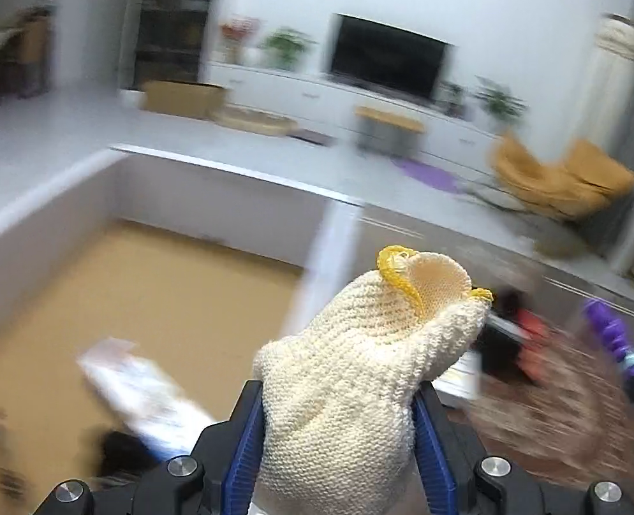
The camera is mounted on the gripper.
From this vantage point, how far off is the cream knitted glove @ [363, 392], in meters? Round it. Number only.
0.10

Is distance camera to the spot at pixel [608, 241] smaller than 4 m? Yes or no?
yes

